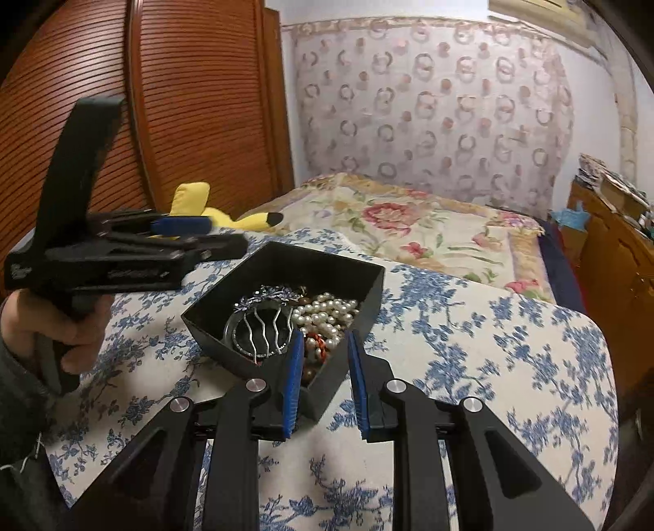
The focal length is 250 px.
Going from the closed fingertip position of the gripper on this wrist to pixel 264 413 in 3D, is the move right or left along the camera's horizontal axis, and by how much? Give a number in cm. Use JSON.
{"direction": "left", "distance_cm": 2.0}

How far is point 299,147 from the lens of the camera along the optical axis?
2.128 m

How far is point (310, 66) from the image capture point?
160.9 centimetres

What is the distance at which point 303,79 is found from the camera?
5.610ft

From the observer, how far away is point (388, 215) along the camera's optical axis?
108.3cm

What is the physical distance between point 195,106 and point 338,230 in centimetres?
79.2

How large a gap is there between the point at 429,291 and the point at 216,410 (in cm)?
24.7

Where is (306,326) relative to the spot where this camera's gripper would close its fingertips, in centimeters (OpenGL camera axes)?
(-1.7, -0.6, -7.9)

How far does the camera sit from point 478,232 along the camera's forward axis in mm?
922

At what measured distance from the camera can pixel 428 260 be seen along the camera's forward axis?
2.554ft

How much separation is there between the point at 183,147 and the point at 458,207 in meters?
1.281

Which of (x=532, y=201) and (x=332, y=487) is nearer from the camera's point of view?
(x=332, y=487)

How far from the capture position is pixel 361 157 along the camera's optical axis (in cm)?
196.8

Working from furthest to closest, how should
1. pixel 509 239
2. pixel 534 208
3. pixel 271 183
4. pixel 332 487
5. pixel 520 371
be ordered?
pixel 534 208
pixel 271 183
pixel 509 239
pixel 520 371
pixel 332 487

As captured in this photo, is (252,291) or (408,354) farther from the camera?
(252,291)

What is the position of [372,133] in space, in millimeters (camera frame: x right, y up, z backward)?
(383, 1160, -1793)

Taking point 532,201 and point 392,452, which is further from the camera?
point 532,201

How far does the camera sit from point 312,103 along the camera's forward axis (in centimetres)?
182.9

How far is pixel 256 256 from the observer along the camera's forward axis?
25.0 centimetres

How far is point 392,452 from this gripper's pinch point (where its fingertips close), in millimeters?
98

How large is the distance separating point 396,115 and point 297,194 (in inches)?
45.13

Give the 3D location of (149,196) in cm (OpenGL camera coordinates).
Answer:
(-64.3, 29.1, -72.3)

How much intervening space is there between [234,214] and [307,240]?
21.64 inches

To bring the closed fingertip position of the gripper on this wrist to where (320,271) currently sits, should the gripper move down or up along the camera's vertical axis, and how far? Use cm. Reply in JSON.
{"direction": "up", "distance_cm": 4.1}

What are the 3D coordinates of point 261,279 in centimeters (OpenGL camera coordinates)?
(-6.8, -0.4, -26.4)

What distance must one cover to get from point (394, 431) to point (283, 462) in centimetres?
12.3

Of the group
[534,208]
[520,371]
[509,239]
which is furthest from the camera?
[534,208]
